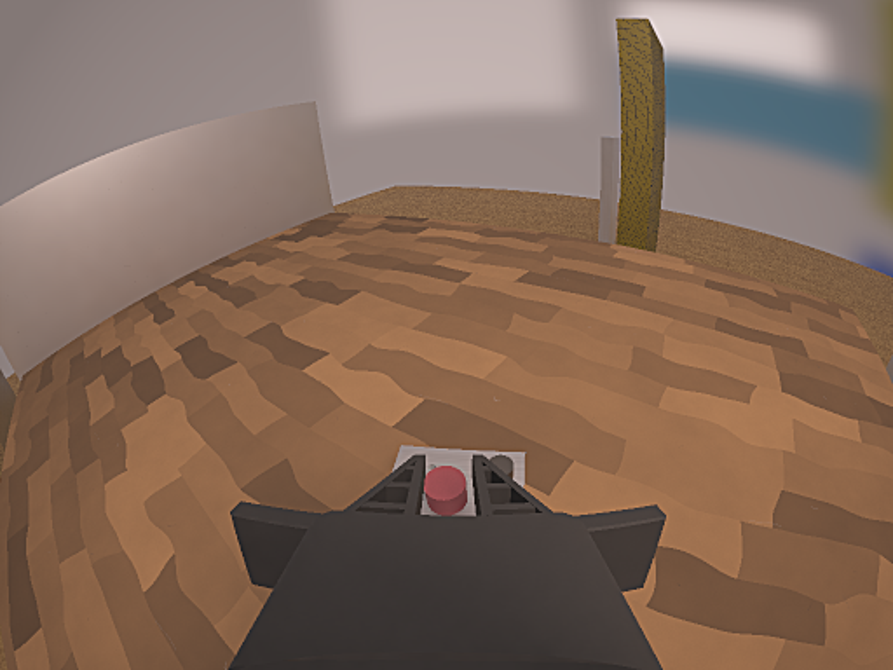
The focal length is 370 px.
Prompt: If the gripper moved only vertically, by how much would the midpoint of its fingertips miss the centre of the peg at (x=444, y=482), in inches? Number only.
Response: 1.5

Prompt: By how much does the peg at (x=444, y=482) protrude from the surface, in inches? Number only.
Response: 0.6

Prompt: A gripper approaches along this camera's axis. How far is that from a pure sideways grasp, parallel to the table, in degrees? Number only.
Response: 32

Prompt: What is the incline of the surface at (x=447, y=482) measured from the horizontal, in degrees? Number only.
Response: 0

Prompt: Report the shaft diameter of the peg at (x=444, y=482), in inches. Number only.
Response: 0.9

